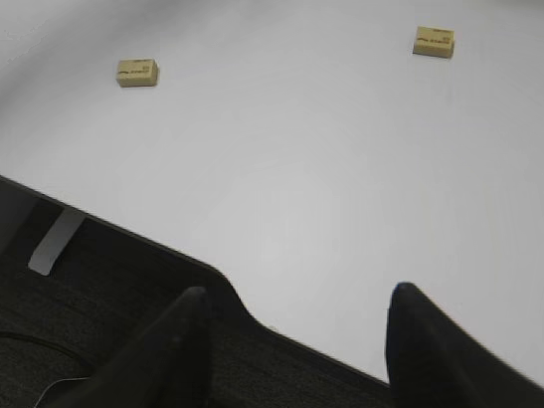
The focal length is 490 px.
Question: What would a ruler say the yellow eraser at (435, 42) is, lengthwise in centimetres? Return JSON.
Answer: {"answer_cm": 3.2}

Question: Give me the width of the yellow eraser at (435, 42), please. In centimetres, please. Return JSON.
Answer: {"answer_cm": 2.2}

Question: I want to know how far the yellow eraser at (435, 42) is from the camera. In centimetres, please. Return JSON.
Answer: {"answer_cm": 41.7}

